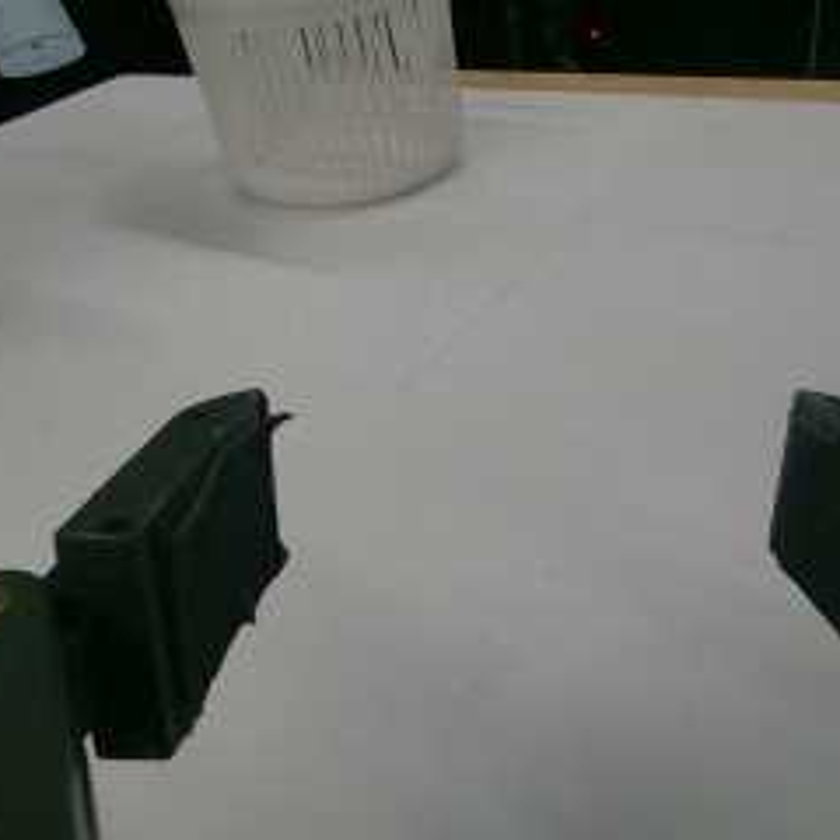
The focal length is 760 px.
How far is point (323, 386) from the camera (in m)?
0.248
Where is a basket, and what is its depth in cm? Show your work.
Pixel: (327, 96)
Edges: (208, 105), (460, 105)
Size in pixels = 460 − 208 = 252 px
Physical size ≈ 11.8 cm
Distance = focal length × physical size ÷ size in pixels = 760 × 11.8 ÷ 252 = 35.6 cm
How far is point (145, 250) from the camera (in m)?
0.354
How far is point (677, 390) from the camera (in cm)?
22.3
